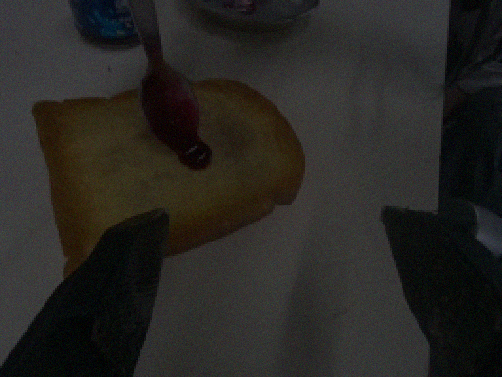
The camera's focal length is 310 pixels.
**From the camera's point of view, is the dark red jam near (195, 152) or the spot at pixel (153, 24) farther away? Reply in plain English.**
The dark red jam near (195, 152), it's more distant.

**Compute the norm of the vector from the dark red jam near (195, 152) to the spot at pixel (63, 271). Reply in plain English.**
Best guess: 8.2 cm.

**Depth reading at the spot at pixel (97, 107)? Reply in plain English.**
It's about 17.8 cm away.

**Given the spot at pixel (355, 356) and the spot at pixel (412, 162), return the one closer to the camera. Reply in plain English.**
Closer: the spot at pixel (355, 356)

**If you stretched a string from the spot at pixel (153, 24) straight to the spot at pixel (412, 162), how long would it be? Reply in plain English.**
Roughly 19.1 cm in a straight line.

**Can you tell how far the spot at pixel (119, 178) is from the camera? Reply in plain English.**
The depth is 15.6 cm.

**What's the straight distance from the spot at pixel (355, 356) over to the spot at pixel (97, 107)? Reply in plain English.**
About 19.1 cm, straight-line.

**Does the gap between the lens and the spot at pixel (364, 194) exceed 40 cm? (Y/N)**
N

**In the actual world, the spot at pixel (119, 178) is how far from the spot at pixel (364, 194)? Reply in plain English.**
Somewhere around 14.7 cm.

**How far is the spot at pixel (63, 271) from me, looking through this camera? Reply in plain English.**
The spot at pixel (63, 271) sits about 13.1 cm away.

